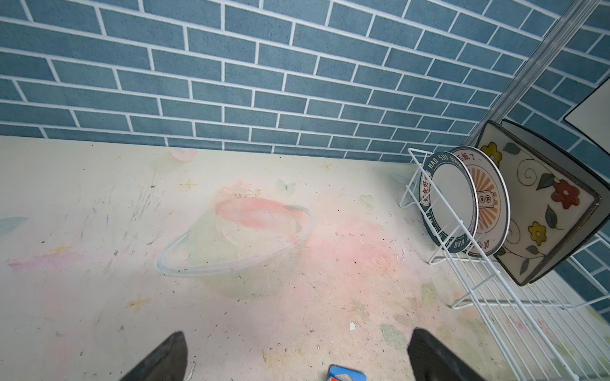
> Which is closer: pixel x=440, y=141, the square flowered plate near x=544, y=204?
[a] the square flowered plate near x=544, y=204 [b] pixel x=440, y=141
a
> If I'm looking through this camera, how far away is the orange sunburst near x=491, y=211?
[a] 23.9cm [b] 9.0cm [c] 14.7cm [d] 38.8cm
d
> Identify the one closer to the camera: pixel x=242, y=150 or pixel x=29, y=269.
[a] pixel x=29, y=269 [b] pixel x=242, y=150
a
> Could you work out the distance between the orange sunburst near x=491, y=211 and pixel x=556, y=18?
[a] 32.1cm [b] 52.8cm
b
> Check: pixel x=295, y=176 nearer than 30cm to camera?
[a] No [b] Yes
a
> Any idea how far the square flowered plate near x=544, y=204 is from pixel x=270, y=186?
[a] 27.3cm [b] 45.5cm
b
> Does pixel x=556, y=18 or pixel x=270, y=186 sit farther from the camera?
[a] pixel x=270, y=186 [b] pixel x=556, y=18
b
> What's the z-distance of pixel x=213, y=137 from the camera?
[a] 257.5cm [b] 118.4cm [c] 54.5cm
c
